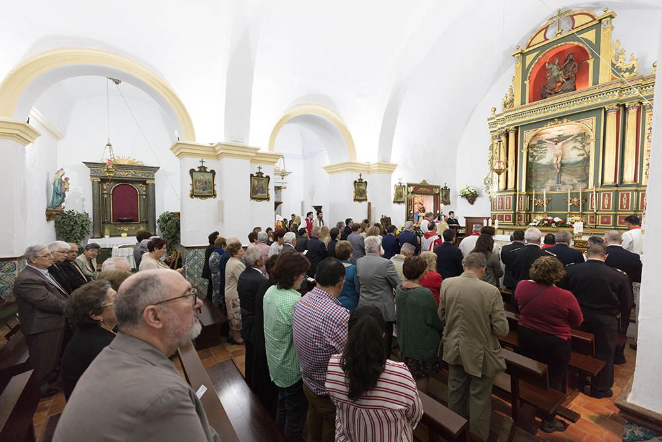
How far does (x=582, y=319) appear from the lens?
2.77 meters

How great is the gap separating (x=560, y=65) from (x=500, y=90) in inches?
95.3

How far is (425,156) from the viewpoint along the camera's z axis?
46.6 feet

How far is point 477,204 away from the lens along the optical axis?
14.6 metres

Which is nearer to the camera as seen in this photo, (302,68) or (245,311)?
(245,311)

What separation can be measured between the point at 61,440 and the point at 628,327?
6.62m

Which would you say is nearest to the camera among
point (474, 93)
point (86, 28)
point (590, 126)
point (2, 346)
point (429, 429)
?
point (429, 429)

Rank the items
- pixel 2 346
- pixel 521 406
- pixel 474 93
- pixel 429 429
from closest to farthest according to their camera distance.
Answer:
pixel 429 429
pixel 521 406
pixel 2 346
pixel 474 93

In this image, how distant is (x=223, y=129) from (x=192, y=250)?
3.17 meters

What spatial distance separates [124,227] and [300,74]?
9.23m

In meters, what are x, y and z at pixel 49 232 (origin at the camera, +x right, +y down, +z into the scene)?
(-9.10, 0.36, 10.14)

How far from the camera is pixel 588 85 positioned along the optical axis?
1056 cm

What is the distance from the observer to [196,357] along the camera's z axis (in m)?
2.90

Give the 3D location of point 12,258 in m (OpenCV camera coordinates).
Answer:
(-6.22, 0.72, 6.14)

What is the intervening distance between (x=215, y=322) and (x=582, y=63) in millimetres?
13946

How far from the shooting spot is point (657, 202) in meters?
1.61

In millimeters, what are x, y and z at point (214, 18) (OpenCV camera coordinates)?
(-2744, -4769, 7414)

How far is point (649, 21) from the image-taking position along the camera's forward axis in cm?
952

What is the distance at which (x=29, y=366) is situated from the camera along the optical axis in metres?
3.42

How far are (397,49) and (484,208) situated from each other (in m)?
8.15

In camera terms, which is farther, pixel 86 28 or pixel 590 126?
pixel 590 126

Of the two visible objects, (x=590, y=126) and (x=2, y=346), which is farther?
(x=590, y=126)

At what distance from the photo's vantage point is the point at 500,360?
2.58 m
